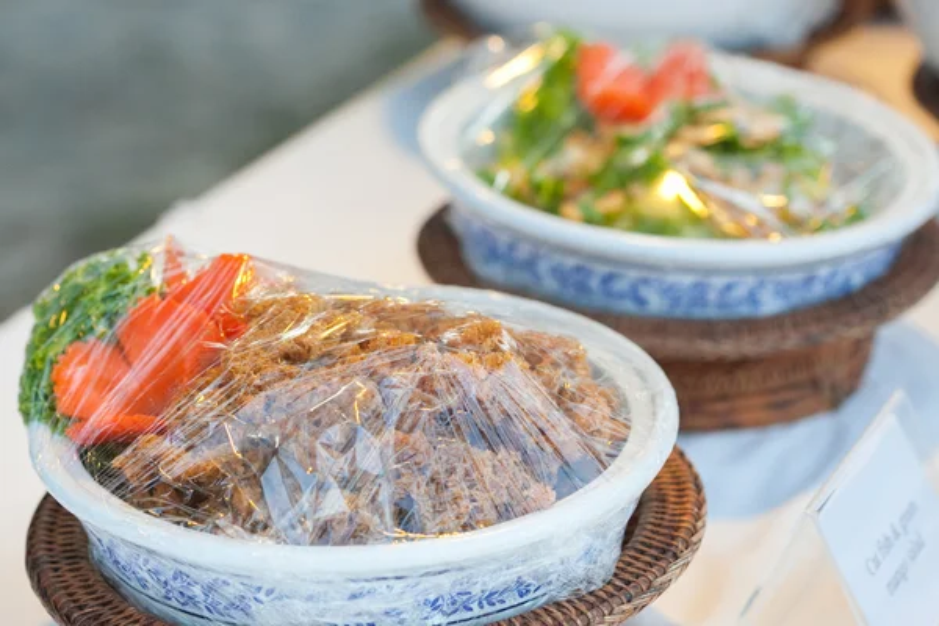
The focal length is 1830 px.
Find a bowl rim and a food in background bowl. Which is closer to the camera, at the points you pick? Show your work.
Bowl rim: at (399, 554), depth ~ 65.3 cm
Food in background bowl: at (664, 151), depth ~ 104.5 cm
Comparison: 65.3 < 104.5
Closer: bowl rim
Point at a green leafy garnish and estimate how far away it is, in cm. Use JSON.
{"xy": [77, 321], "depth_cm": 74.2}
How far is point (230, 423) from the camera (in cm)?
69.5
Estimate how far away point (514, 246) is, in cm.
97.0
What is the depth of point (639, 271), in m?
0.931
